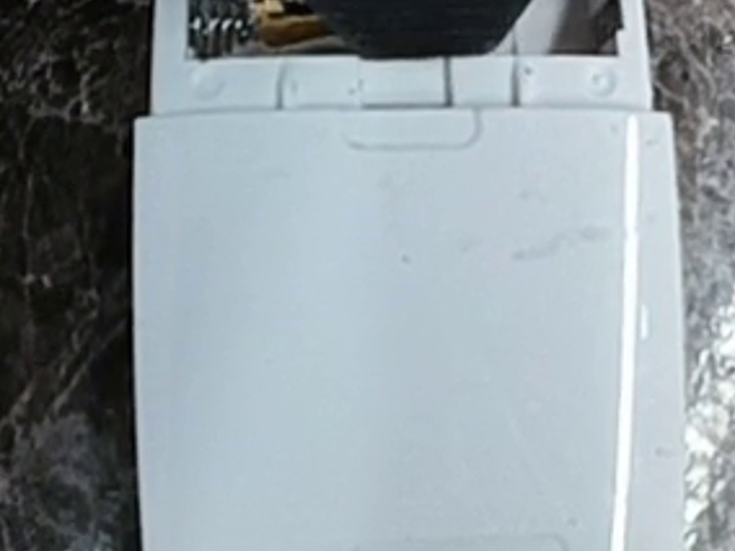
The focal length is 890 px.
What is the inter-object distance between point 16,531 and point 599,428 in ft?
0.22

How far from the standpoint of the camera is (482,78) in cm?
8.6

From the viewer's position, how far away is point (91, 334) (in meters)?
0.10

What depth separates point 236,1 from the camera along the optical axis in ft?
0.29

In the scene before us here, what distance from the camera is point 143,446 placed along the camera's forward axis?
0.269ft

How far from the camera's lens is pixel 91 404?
98mm

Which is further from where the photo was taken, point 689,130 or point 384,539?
point 689,130

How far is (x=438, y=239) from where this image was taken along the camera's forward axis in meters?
0.08

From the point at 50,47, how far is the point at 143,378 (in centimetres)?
4.5

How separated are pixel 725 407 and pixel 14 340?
3.35 inches

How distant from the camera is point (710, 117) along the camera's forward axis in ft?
0.34

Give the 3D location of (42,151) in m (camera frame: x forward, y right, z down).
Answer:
(0.100, -0.038, -0.015)

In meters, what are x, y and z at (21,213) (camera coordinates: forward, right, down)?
(0.099, -0.041, -0.007)

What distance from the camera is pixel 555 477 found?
0.08 metres

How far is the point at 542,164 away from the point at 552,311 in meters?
0.01

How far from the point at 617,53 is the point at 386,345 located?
3.8 cm

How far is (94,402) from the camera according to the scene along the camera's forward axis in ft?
0.32

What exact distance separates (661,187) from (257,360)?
0.04 meters

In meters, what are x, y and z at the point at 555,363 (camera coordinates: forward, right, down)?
(0.082, 0.018, 0.008)
